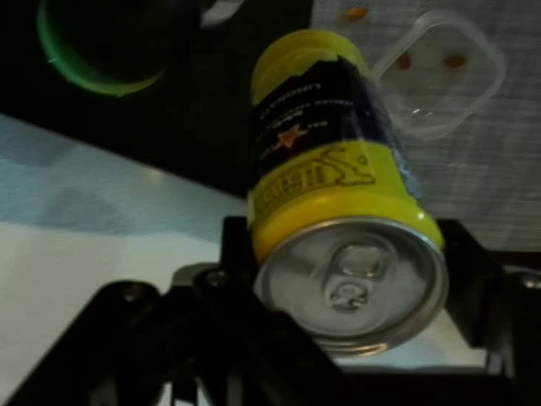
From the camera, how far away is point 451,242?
0.151 m

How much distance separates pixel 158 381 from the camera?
117 mm

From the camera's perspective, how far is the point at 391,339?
0.155 metres

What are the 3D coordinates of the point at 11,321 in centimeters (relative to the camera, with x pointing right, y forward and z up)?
(-29.5, 59.7, -13.5)

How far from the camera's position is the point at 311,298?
0.486 ft

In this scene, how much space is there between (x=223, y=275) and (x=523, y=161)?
46.7 centimetres

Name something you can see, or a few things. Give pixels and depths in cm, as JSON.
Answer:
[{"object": "red star", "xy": [290, 136], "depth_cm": 15.8}]

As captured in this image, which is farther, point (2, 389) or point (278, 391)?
point (2, 389)

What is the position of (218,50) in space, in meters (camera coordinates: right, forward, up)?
(-0.043, 0.432, 0.125)

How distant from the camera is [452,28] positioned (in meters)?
0.430

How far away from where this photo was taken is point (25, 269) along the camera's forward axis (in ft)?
1.818

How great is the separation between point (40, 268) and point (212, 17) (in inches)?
12.74

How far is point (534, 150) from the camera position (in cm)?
50.8

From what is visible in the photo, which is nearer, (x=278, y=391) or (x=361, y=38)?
(x=278, y=391)

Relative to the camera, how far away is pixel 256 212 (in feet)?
0.489

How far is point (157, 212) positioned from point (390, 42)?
26.4cm

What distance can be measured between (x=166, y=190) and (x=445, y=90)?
26.7cm
